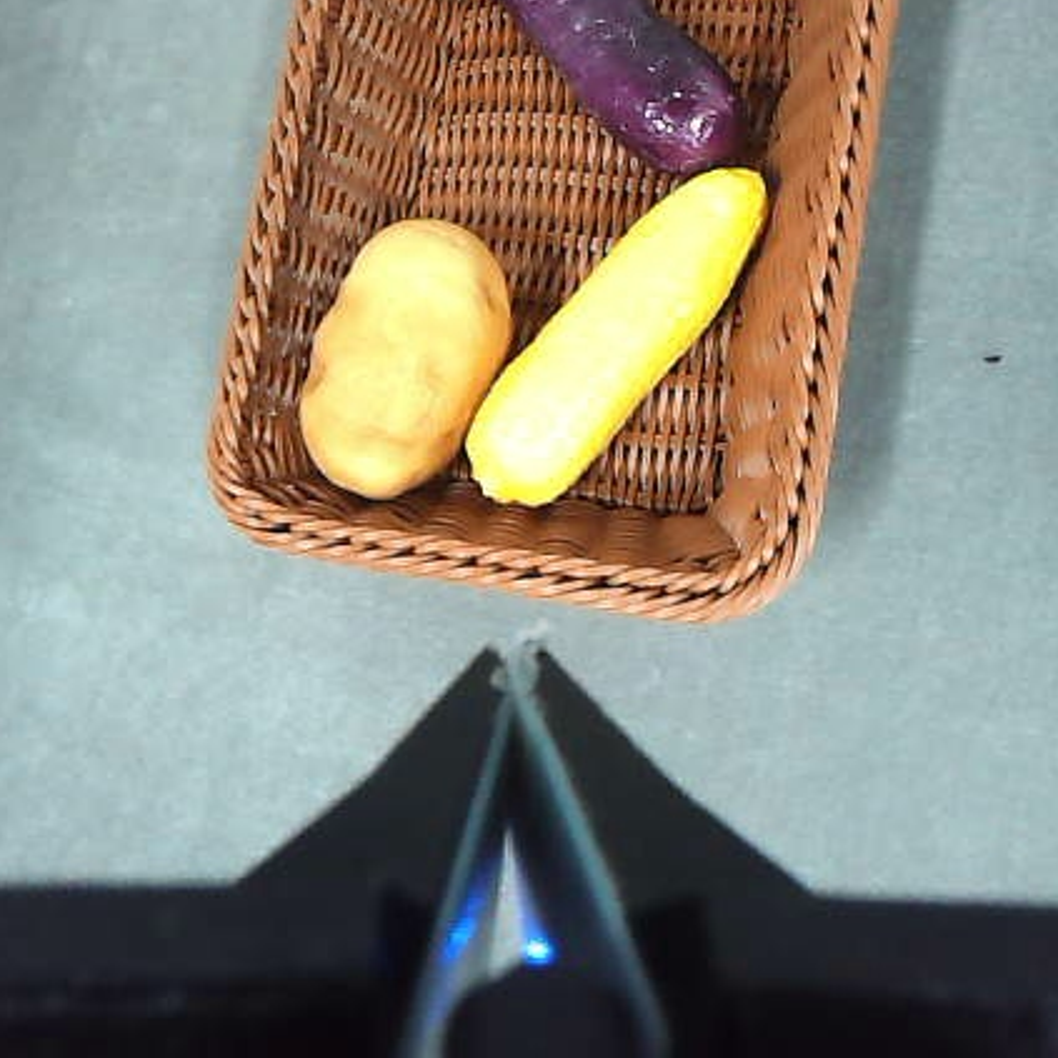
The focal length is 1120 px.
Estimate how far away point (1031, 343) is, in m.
0.375
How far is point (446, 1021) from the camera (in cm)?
7.8
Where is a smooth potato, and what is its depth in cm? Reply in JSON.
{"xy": [406, 356], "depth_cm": 34.8}
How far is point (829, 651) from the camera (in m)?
0.373
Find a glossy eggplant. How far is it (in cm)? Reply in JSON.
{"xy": [589, 13], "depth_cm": 37.0}
